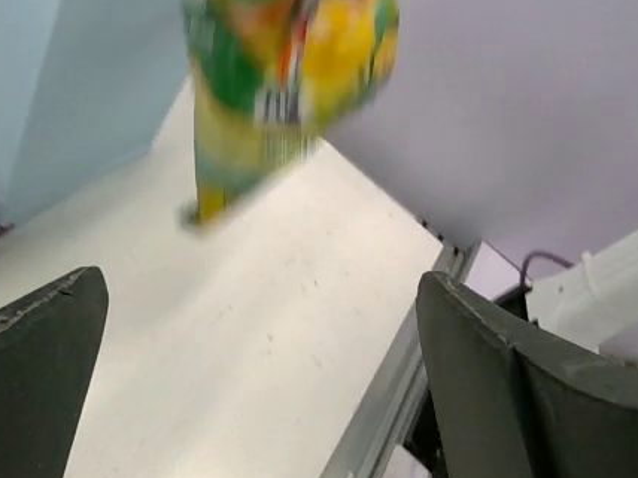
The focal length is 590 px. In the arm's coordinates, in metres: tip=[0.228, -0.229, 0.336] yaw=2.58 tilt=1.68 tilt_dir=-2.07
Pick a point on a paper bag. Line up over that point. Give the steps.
Paper bag: at (49, 69)
Where the gripper would land: below the picture
Error right in the picture ≈ -0.092 m
Error up in the picture ≈ 0.234 m
Picture right, in the arm's axes = (cos(yaw), sin(yaw)) = (cos(2.58), sin(2.58)) = (-0.846, 0.533)
Picture up, in the arm's axes = (-sin(yaw), cos(yaw)) = (-0.533, -0.846)
Move = error right × picture right + error up × picture up = -0.092 × (-0.846, 0.533) + 0.234 × (-0.533, -0.846) = (-0.047, -0.247) m
New position = tip + move = (0.228, -0.229) + (-0.047, -0.247) = (0.181, -0.476) m
Length of the move = √((-0.047)² + (-0.247)²) = 0.251 m
Lined up already (within 0.02 m)? 0.251 ≥ 0.02, so no
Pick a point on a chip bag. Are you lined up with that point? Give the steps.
Chip bag: at (292, 33)
Where the gripper would land: below the picture
Error right in the picture ≈ -0.007 m
Error up in the picture ≈ 0.078 m
Picture right, in the arm's axes = (cos(yaw), sin(yaw)) = (cos(2.58), sin(2.58)) = (-0.846, 0.533)
Picture up, in the arm's axes = (-sin(yaw), cos(yaw)) = (-0.533, -0.846)
Move = error right × picture right + error up × picture up = -0.007 × (-0.846, 0.533) + 0.078 × (-0.533, -0.846) = (-0.036, -0.070) m
New position = tip + move = (0.228, -0.229) + (-0.036, -0.070) = (0.192, -0.299) m
Length of the move = √((-0.036)² + (-0.070)²) = 0.079 m
Lined up (within 0.02 m)? 0.079 ≥ 0.02, so no
